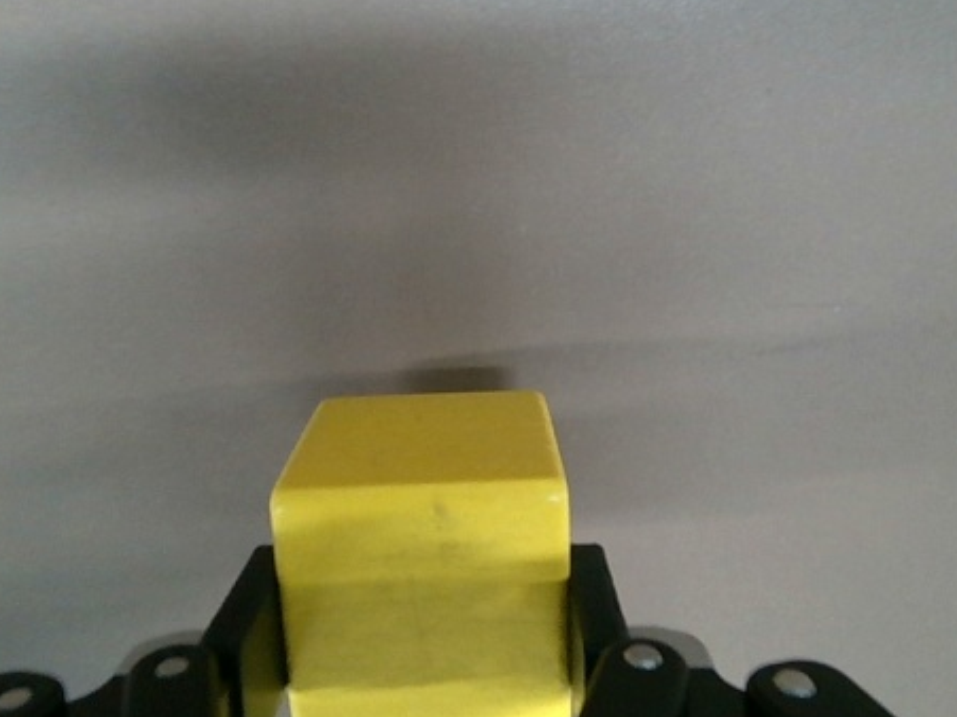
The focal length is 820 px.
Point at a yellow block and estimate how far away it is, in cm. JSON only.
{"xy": [419, 571], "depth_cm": 13.7}
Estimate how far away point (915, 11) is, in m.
0.175
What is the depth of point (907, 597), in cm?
22.4
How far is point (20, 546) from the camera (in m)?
0.214
